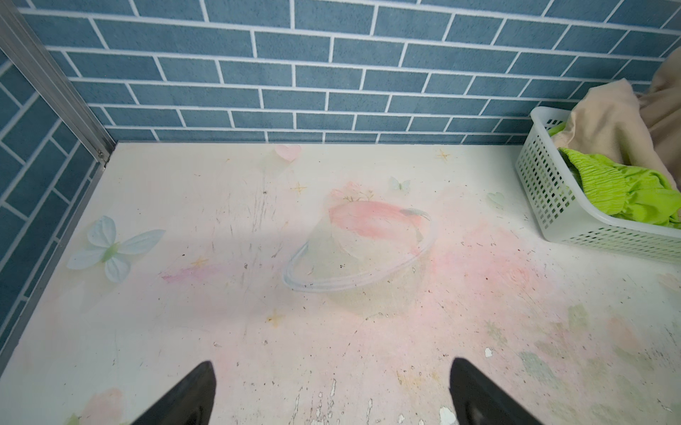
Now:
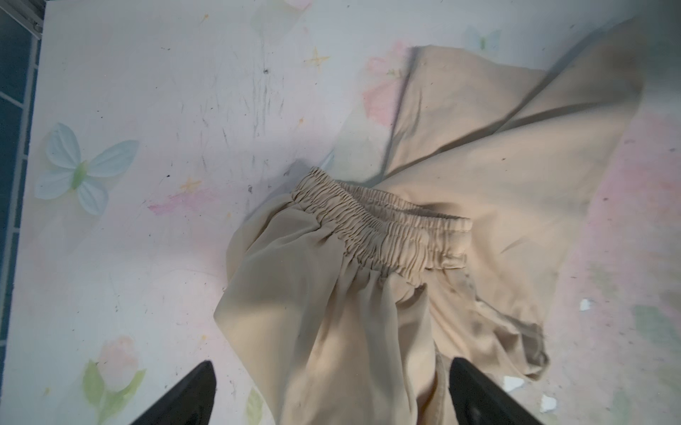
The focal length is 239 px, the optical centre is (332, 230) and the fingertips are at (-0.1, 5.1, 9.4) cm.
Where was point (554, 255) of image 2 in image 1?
[461, 315]
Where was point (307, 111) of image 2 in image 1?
[291, 217]
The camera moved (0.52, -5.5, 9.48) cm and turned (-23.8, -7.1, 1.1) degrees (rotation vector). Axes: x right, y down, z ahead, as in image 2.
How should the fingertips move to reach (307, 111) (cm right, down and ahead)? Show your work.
In image 1: (291, 217)
Lens distortion: small
Without the rotation = (291, 217) rotated by (23.8, 7.1, -1.1) degrees = (317, 110)
Parallax in x = 317 - 307 = 10 px
Pixels from centre = 317 - 332 = -15 px
Depth = (focal length * move right - pixels from centre * move ahead) / parallax = (239 * 0.52 - (-15) * 9.48) / 10 = (124.28 - (-142.2)) / 10 = 266.48 / 10 = 26.6 cm
Right of the camera ≈ -2.8 cm
Down from the camera ≈ -12.4 cm
From the fingertips = (right, down, depth) - fingertips = (-2.8, -12.4, 26.6) - (-0.1, 5.1, 9.4) = (-2.7, -17.5, 17.2) cm
Would the fingertips close on that exact spot? no
